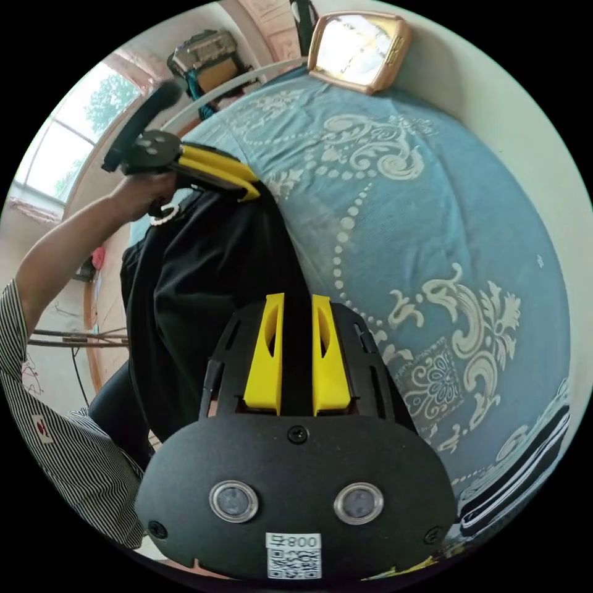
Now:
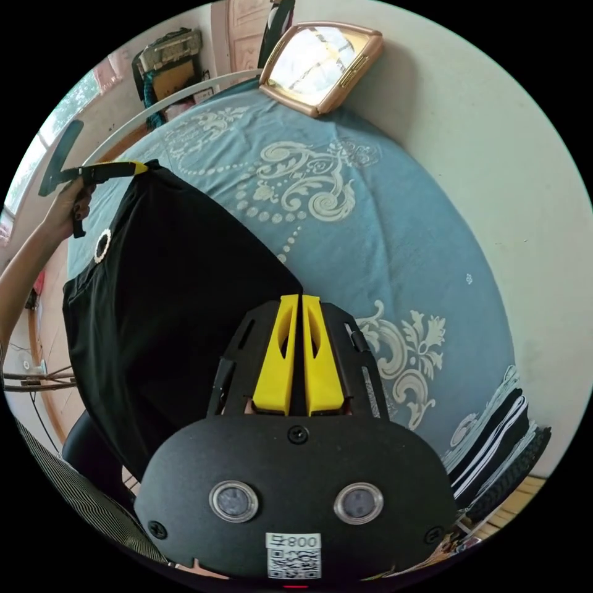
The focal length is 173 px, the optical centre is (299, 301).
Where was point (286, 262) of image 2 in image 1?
[359, 215]
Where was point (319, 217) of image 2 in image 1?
[390, 176]
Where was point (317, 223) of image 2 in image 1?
[388, 181]
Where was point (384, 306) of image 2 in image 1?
[462, 270]
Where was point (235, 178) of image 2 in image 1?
[302, 144]
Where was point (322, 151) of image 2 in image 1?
[383, 121]
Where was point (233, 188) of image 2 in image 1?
[300, 151]
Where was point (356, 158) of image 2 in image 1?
[418, 128]
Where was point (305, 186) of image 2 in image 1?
[372, 150]
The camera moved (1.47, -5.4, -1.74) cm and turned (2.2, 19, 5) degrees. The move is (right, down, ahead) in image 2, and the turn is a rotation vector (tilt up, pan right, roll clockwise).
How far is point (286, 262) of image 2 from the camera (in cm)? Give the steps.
Same point in image 1: (359, 215)
Lens distortion: too large to triangulate
Estimated depth ≈ 23.8 cm
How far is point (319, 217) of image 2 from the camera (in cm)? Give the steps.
Same point in image 1: (390, 176)
Lens distortion: too large to triangulate
Estimated depth ≈ 25.0 cm
